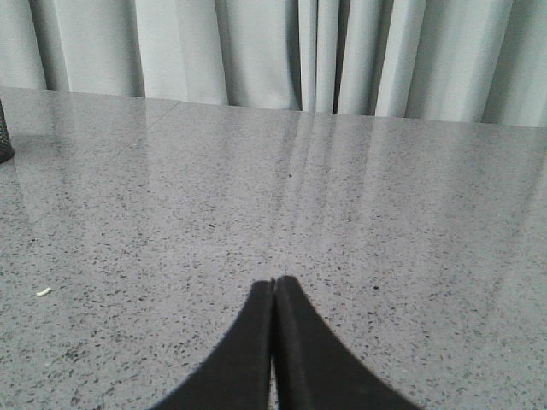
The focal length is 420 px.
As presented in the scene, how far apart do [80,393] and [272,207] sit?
19.6cm

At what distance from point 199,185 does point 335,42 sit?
1.144 ft

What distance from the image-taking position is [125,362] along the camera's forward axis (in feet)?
0.652

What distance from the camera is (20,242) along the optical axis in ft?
0.924

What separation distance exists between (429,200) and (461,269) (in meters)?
0.105

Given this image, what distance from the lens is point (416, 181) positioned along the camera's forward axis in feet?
1.352

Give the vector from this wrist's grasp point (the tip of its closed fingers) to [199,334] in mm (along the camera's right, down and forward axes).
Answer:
(-41, 40, 100)

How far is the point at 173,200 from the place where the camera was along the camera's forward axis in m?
0.348

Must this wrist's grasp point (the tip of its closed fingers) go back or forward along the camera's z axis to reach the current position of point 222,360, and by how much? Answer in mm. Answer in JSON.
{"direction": "back", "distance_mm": 42}

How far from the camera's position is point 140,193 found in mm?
355

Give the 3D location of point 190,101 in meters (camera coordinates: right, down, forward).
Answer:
(-0.131, -0.144, 0.636)

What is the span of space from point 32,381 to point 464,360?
0.668 feet

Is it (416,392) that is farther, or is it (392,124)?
(392,124)

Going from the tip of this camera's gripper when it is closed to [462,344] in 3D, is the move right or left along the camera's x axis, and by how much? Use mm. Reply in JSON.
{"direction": "right", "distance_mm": 97}

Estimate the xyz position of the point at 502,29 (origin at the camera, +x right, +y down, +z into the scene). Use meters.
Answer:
(0.303, -0.224, 0.568)

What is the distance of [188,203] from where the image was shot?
0.344 meters

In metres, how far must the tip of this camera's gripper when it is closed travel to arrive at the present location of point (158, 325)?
0.126

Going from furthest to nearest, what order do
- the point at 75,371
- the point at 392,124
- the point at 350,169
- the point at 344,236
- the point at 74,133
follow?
the point at 392,124 → the point at 74,133 → the point at 350,169 → the point at 344,236 → the point at 75,371

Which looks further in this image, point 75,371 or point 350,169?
point 350,169

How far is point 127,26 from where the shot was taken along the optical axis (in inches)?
24.55

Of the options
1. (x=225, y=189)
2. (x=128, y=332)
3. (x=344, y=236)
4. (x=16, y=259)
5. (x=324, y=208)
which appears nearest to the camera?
(x=128, y=332)

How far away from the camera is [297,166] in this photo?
1.409 ft

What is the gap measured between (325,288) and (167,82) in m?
0.481

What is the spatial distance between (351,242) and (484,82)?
1.392ft

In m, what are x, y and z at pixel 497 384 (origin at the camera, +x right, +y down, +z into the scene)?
(0.104, 0.089, 0.199)

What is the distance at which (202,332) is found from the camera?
0.218m

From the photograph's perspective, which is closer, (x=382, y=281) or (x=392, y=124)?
(x=382, y=281)
